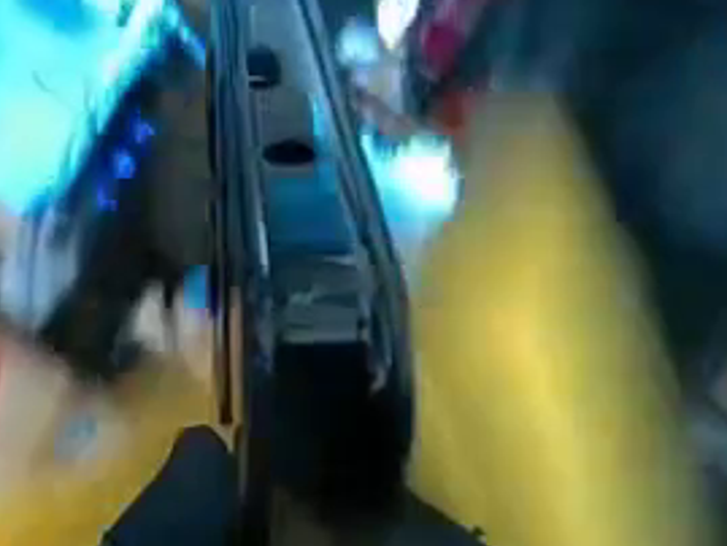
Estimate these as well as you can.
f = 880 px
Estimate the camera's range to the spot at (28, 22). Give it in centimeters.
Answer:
344.9 centimeters
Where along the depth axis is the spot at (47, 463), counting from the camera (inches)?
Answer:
23.3 inches
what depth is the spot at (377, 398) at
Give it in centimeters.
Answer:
7.5 centimeters
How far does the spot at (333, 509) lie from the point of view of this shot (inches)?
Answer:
3.0 inches
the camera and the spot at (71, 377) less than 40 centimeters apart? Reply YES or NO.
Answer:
NO
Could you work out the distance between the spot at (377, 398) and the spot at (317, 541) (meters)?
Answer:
0.014 meters
